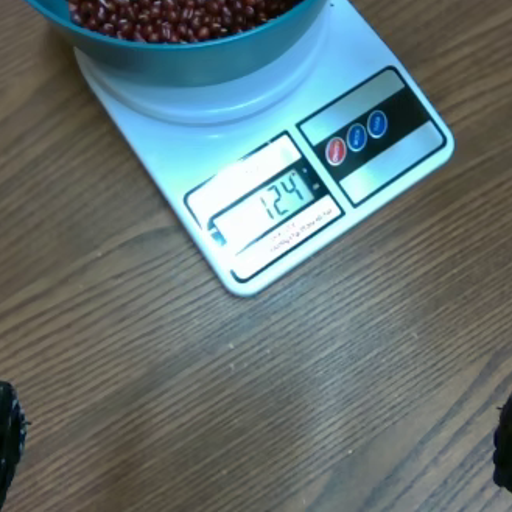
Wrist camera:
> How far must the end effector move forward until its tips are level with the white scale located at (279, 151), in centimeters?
19.2 centimeters
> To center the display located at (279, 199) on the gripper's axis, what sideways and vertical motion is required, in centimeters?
right 0.5 centimeters / down 3.0 centimeters
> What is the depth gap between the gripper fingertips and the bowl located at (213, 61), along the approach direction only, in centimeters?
15.3 centimeters
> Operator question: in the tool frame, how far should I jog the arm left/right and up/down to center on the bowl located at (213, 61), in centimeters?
left 2.3 centimeters / up 4.3 centimeters
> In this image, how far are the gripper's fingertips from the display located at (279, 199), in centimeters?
18.0 centimeters
